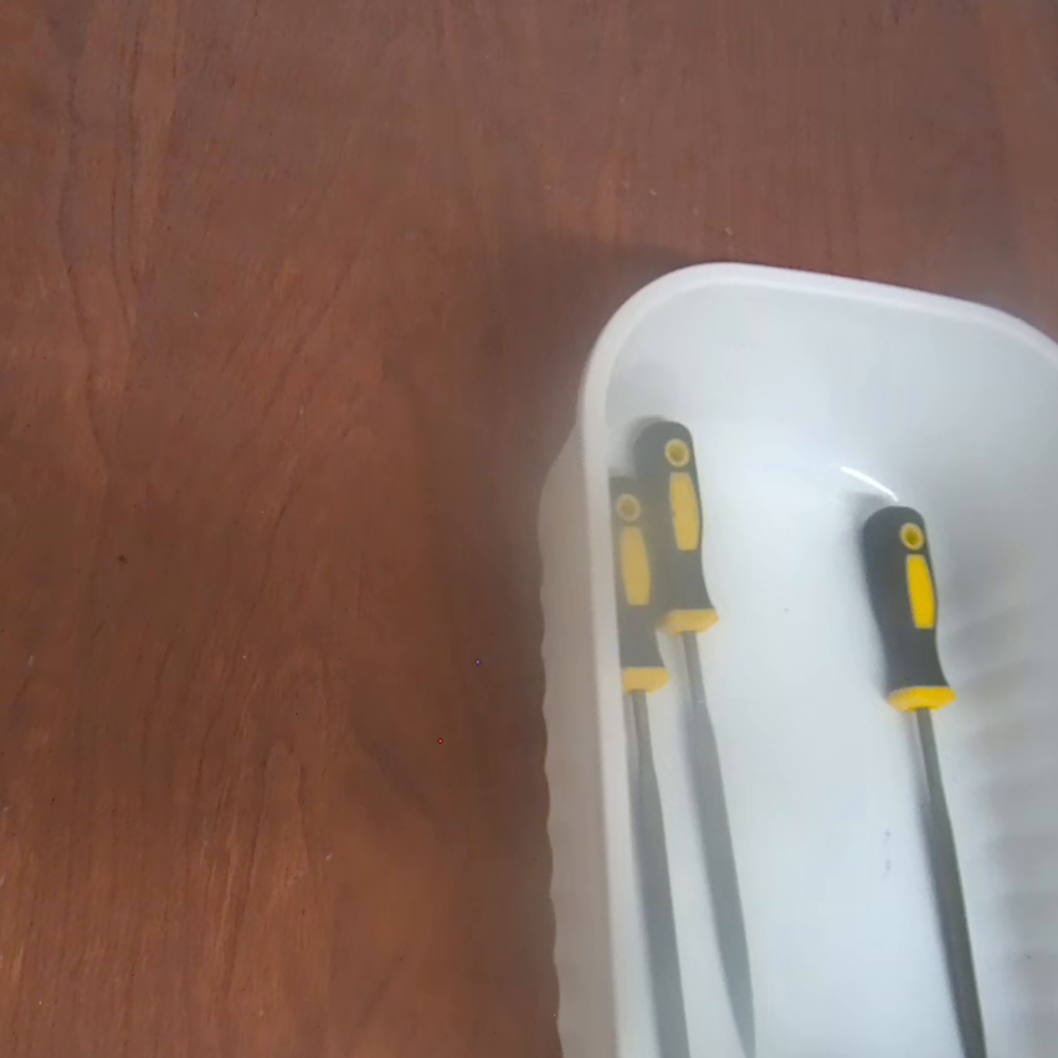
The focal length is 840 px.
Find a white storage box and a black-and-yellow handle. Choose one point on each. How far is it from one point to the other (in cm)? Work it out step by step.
White storage box: pixel (846, 393), depth: about 27.6 cm
Black-and-yellow handle: pixel (895, 554), depth: about 27.0 cm
Offset in the image plane: about 5.2 cm
Depth offset = 27.6 - 27.0 = 0.6 cm
Straight-line distance = sqrt(offset in the image plane^2 + depth offset^2) = sqrt(5.2^2 + 0.6^2) = 5.2 cm
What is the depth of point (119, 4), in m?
0.284
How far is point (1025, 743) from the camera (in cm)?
25.1
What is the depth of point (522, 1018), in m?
0.222
